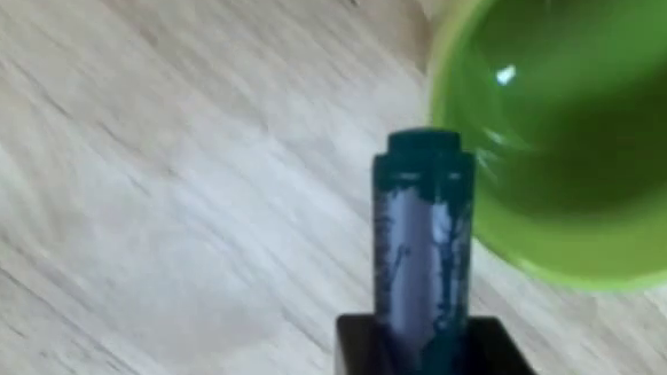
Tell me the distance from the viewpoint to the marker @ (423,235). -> 15.8 cm.
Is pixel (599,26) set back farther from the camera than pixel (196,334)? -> No.
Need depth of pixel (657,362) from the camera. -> 31.4 cm.
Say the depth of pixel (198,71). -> 29.2 cm.
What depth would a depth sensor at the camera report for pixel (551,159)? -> 28.1 cm.
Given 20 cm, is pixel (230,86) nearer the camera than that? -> No.
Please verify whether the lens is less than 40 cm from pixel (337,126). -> Yes.
